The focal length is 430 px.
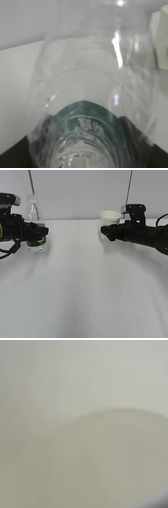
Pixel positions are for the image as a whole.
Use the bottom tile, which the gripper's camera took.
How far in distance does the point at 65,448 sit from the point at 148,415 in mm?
26

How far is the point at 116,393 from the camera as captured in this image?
12.0 cm

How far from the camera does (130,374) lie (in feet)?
0.377

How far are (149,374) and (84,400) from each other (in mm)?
22

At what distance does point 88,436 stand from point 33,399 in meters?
0.019

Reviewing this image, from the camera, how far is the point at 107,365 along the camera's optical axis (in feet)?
0.381

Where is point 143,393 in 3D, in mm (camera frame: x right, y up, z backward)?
(16, 8, -116)

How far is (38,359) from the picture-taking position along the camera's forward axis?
0.118 meters

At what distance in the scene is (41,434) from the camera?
4.99 inches

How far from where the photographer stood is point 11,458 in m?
0.125

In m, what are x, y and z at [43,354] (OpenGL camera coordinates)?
(-0.011, 0.018, -0.117)

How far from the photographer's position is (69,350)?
117 millimetres

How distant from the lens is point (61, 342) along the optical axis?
11.6 cm
